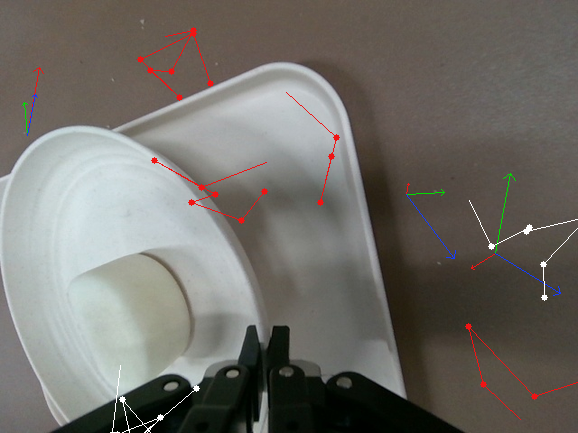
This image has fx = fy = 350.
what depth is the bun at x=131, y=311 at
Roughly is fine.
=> 156 mm.
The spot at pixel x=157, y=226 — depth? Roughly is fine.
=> 171 mm.
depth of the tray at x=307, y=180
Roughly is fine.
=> 170 mm.
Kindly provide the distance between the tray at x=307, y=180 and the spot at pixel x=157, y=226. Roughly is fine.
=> 77 mm.
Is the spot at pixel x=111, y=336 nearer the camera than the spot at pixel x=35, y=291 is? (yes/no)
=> Yes.
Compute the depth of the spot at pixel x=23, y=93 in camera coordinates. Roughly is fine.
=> 255 mm.
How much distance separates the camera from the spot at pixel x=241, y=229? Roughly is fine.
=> 192 mm.
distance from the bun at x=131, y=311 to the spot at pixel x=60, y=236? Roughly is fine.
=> 79 mm.
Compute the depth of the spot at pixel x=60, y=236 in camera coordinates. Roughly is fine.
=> 198 mm.
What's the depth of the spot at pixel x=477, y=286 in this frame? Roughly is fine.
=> 150 mm.
